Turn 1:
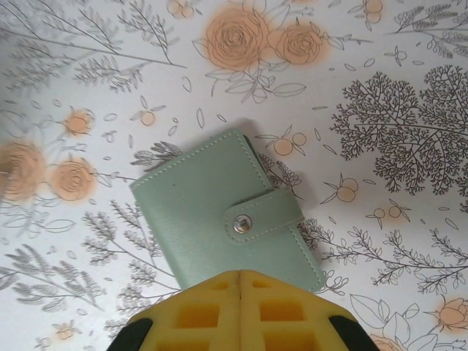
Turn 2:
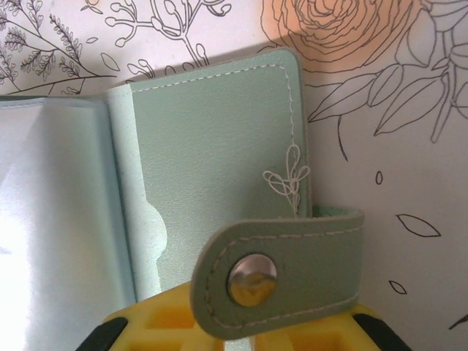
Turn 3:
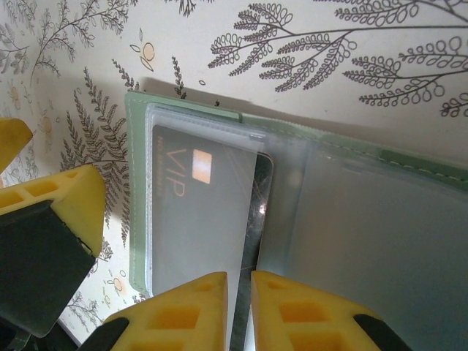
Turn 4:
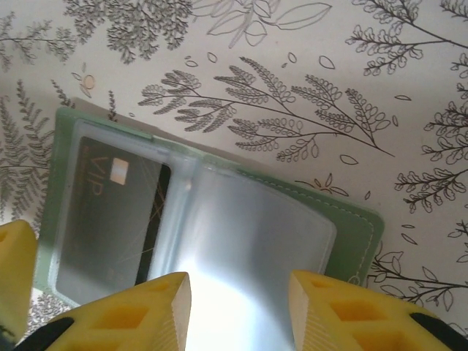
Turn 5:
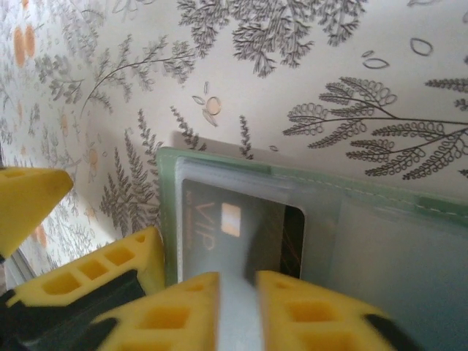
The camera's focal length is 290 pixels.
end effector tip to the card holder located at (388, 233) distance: 2 inches.
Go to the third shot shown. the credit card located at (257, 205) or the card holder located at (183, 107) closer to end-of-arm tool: The credit card.
